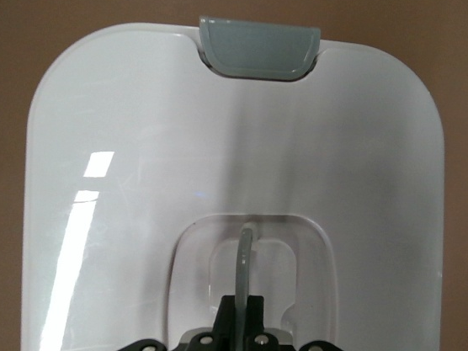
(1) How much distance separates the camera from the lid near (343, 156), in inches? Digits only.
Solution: 7.8
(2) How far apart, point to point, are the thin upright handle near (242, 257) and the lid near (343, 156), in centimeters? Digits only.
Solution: 8.6
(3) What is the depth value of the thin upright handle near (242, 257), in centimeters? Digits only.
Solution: 17.6
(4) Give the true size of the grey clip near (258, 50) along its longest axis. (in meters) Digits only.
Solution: 0.065
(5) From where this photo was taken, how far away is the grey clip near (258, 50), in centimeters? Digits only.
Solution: 17.9
